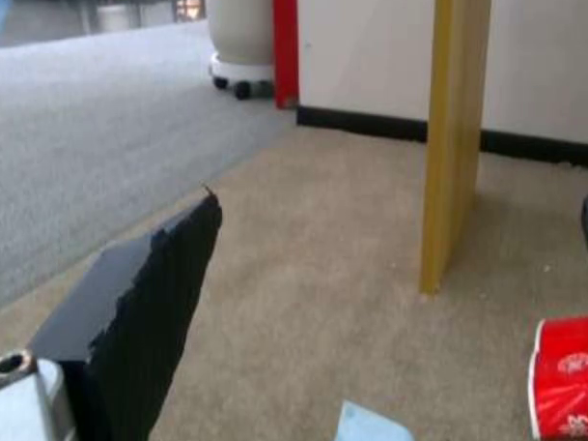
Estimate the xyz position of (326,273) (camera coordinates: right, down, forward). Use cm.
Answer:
(5.4, 6.0, 73.0)

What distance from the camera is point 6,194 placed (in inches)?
38.80

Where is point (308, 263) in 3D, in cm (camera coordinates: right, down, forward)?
(2.6, 5.0, 75.3)

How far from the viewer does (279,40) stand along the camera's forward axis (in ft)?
5.04

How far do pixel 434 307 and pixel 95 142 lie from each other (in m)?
0.92

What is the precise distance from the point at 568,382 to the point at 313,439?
270 millimetres

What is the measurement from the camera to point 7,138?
1.25m

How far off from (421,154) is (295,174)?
1.106 feet

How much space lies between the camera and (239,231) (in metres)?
0.84

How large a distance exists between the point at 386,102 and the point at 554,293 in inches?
28.21

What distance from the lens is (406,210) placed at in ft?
2.96

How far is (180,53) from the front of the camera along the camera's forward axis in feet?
7.03

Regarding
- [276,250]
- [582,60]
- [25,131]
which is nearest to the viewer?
[276,250]

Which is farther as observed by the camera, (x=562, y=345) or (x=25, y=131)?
(x=25, y=131)

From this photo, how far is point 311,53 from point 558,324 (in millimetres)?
978

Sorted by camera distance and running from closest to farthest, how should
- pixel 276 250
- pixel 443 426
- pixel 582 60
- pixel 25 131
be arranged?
1. pixel 443 426
2. pixel 276 250
3. pixel 582 60
4. pixel 25 131

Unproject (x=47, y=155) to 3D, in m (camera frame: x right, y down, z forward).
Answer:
(-0.549, -0.112, 1.157)

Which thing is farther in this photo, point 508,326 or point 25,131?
point 25,131

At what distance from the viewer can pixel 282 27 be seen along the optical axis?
1.52 m

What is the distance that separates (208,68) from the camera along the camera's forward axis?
1.93 metres

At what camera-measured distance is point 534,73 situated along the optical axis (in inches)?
42.41

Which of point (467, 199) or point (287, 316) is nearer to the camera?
point (287, 316)

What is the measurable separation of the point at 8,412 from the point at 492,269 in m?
0.74
